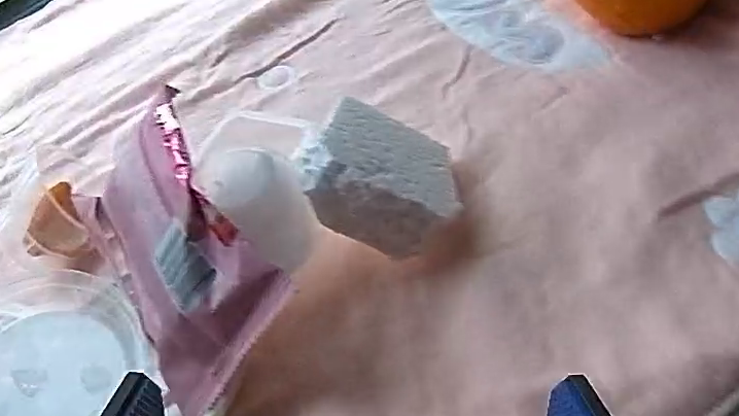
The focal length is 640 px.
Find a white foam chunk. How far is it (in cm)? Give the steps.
Pixel: (376, 178)
Endpoints: (305, 144), (448, 217)
Span in pixels = √((448 − 305)² + (217 − 144)²) = 161 px
True span ≈ 6.2 cm
Depth = focal length × true span / span in pixels = 640 × 6.2 / 161 = 24.6 cm
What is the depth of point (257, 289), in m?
0.214
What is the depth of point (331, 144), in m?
0.244
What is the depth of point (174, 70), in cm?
43.6
